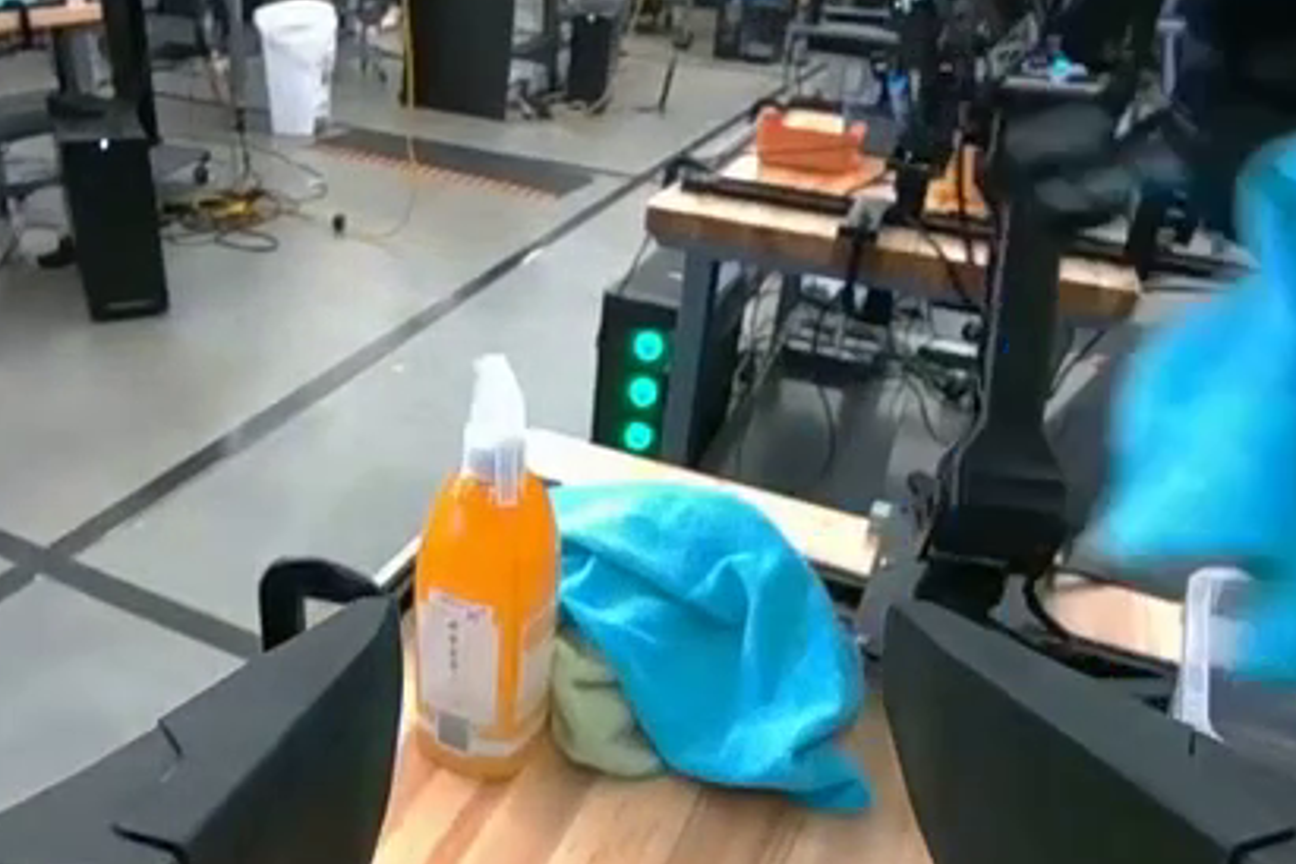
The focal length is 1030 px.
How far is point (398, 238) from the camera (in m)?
4.21
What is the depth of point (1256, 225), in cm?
34.8
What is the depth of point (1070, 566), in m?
0.84
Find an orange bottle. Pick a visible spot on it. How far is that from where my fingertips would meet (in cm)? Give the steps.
Where the fingertips would meet: pixel (656, 653), depth ≈ 11.0 cm
Orange bottle: pixel (487, 575), depth ≈ 54.7 cm
Ahead = object depth - fingertip depth = 54.7 - 11.0 = 43.7 cm
Right of the fingertips ≈ -5.0 cm
Down from the fingertips ≈ 3.5 cm
Straight-line distance = sqrt(ahead^2 + right^2 + down^2) = sqrt(43.7^2 + (-5.0)^2 + 3.5^2) = 44.1 cm
